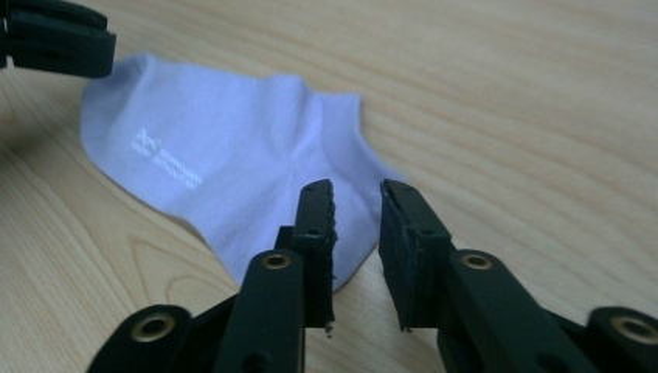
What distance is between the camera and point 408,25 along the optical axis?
18.1cm

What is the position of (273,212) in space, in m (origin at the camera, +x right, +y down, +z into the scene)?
(-0.021, 0.010, 0.131)

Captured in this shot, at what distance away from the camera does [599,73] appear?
0.464ft

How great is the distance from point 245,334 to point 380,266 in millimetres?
74

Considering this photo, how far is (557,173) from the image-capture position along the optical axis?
0.404ft

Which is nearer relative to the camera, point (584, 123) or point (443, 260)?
point (443, 260)

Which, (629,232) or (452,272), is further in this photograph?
(629,232)

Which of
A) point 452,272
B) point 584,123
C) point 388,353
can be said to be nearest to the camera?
point 452,272

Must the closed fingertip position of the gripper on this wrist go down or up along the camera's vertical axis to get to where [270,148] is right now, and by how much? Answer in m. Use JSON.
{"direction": "up", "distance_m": 0.023}

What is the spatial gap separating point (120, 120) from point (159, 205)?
5.7cm

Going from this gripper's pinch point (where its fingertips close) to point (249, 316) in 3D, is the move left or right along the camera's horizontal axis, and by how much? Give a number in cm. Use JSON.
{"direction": "left", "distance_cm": 2.2}

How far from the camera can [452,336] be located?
6.9 cm

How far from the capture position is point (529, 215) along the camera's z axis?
118 mm

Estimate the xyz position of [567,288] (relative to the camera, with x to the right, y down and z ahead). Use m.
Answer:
(0.074, 0.032, 0.104)

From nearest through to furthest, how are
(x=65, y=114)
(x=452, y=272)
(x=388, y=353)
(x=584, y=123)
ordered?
(x=452, y=272) < (x=388, y=353) < (x=584, y=123) < (x=65, y=114)

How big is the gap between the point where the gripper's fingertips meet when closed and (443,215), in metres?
0.035

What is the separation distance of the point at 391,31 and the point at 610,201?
0.126 metres

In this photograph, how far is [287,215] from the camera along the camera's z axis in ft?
0.429

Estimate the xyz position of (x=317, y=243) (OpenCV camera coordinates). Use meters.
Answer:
(-0.002, 0.012, 0.073)

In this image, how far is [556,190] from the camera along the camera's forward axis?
12.0 cm

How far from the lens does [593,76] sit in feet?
0.464

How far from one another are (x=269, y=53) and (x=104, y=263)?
0.134m

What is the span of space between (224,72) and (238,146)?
0.189 ft

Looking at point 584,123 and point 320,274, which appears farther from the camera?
point 584,123

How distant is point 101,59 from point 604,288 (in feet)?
0.751

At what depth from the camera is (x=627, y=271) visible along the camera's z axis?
10.3 centimetres

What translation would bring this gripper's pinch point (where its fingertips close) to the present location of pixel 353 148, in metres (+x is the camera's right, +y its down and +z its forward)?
(0.001, -0.022, 0.024)
